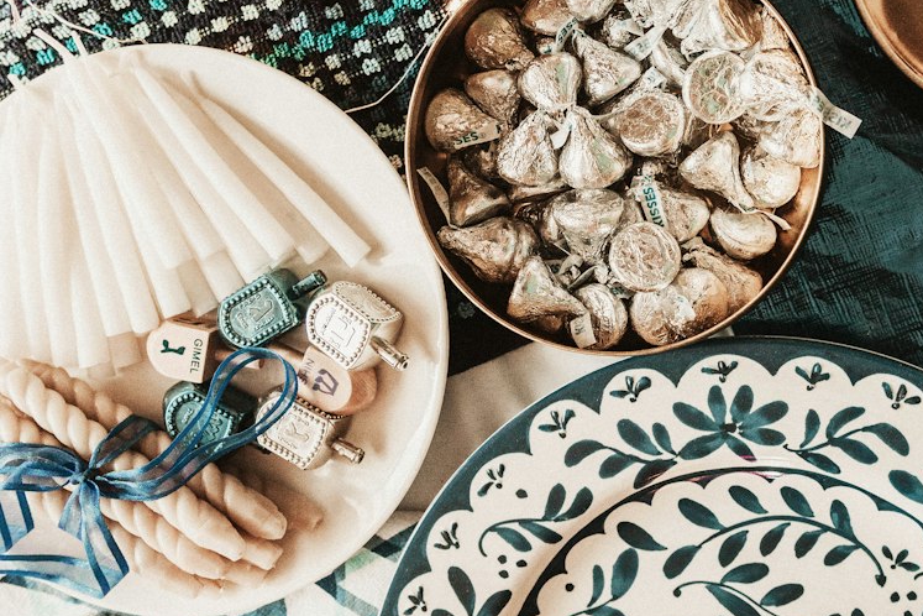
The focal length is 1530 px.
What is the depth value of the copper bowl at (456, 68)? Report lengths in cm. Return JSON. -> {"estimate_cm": 51.7}
